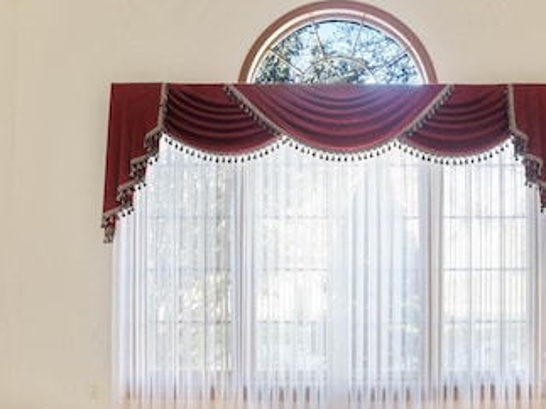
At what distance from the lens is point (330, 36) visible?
3440 millimetres

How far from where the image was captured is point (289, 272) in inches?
124

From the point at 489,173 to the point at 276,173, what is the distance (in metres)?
1.26

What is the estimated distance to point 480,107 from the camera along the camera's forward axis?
9.95 feet

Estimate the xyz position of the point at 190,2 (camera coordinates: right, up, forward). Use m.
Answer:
(-0.47, 1.20, 3.48)

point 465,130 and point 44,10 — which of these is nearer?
point 465,130

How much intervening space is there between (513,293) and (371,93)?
1.43 meters

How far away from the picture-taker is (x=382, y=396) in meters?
2.99

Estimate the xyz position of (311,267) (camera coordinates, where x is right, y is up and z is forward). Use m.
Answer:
(0.24, -0.38, 3.14)

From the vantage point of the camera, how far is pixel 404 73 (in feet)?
11.0

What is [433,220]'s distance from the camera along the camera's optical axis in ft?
10.0

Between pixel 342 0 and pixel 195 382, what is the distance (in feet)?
8.01

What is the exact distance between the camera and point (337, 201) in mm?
3143

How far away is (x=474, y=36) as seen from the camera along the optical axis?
10.6 feet

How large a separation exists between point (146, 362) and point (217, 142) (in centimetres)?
135

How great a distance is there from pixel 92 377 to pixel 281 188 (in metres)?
1.62

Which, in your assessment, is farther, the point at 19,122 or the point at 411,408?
the point at 19,122

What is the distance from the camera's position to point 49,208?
3486 mm

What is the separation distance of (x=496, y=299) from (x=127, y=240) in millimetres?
2200

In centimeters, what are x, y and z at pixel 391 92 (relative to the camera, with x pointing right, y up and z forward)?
(69, 64, 311)
